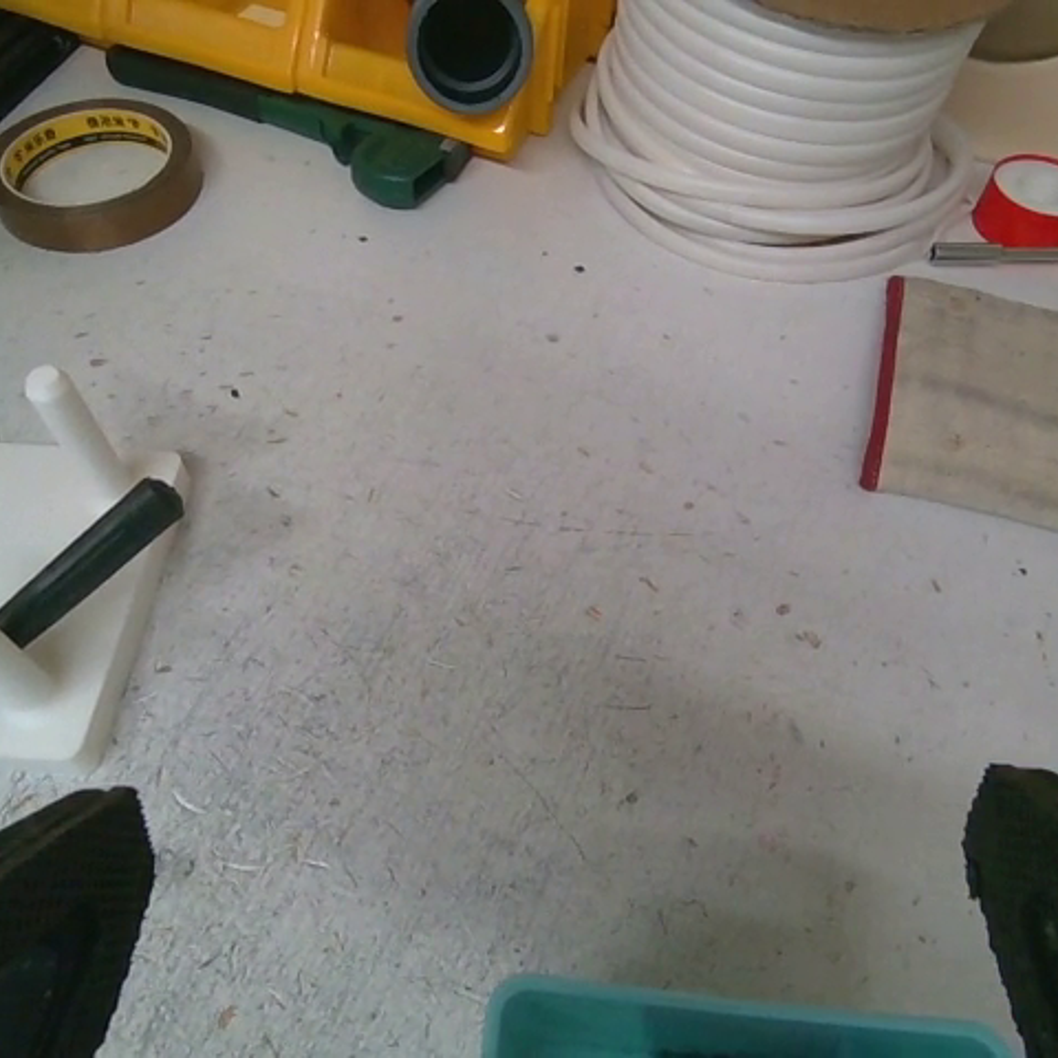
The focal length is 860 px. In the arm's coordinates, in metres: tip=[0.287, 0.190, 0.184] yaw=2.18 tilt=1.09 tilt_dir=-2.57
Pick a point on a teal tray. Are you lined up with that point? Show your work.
Teal tray: at (536, 1015)
Going straight down, the gripper lands at: (518, 964)
Error right in the picture ≈ 0.005 m
Error up in the picture ≈ -0.007 m
Picture right, in the arm's axes = (cos(yaw), sin(yaw)) = (cos(2.18), sin(2.18)) = (-0.572, 0.820)
Picture up, in the arm's axes = (-sin(yaw), cos(yaw)) = (-0.820, -0.572)
Move = error right × picture right + error up × picture up = 0.005 × (-0.572, 0.820) + (-0.007) × (-0.820, -0.572) = (0.003, 0.008) m
Target = tip + move = (0.287, 0.190) + (0.003, 0.008) = (0.290, 0.198) m
Length of the move = √(0.003² + 0.008²) = 0.009 m
Lined up (within 0.02 m)? 0.009 < 0.02, so yes
